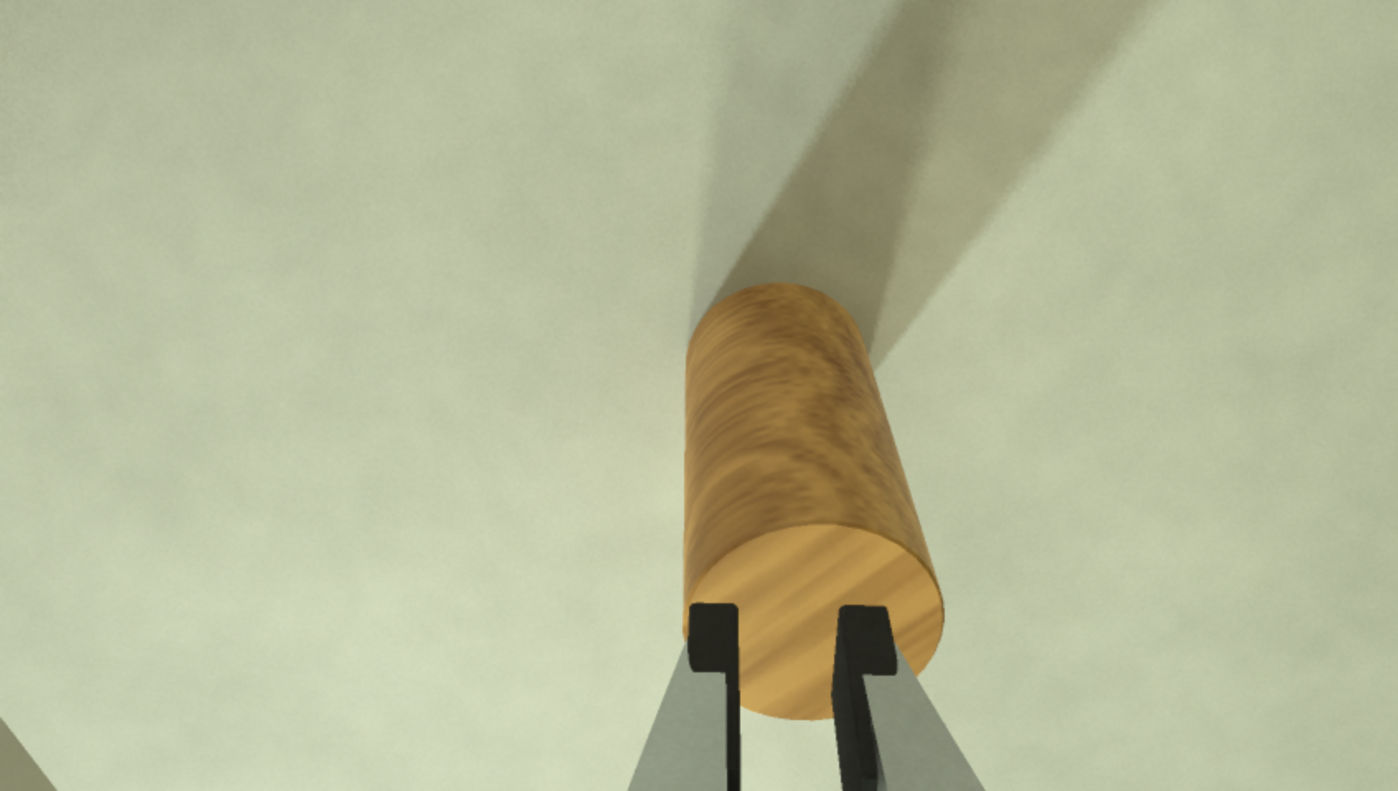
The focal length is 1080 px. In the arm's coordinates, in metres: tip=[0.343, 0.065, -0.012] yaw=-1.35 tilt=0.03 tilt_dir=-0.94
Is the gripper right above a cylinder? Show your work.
Cylinder: at (797, 495)
Where the gripper would land: (775, 553)
Offset right in the picture: about 0.004 m
Offset up in the picture: about 0.005 m
Picture right, in the arm's axes = (cos(yaw), sin(yaw)) = (cos(-1.35), sin(-1.35)) = (0.219, -0.976)
Picture up, in the arm's axes = (-sin(yaw), cos(yaw)) = (0.976, 0.219)
Move = offset right * picture right + offset up * picture up = 0.004 * (0.219, -0.976) + 0.005 * (0.976, 0.219) = (0.006, -0.003) m
Goal = tip + move = (0.343, 0.065) + (0.006, -0.003) = (0.349, 0.062) m
Distance to move = sqrt(0.006^2 + (-0.003)^2) = 0.007 m
Lined up (within 0.02 m)? 0.007 < 0.02, so yes
